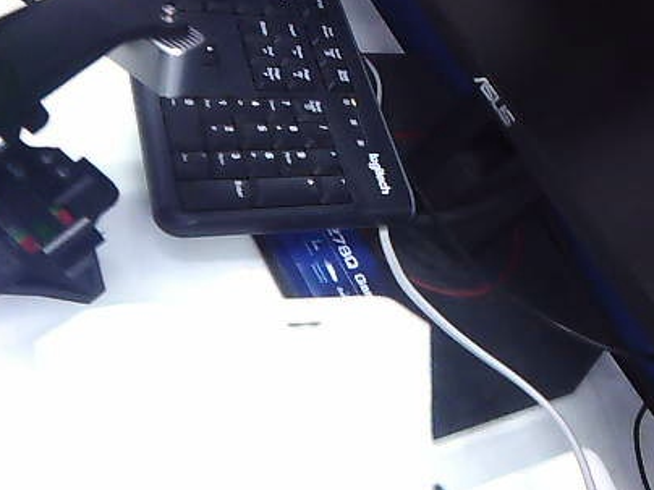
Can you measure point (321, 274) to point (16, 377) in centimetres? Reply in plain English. Between point (321, 274) and point (16, 377), the distance is 16.7 centimetres.
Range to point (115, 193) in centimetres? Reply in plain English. From where the picture was taken, point (115, 193) is about 27.3 centimetres away.
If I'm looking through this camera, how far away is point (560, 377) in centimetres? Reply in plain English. The depth at point (560, 377) is 46.3 centimetres.
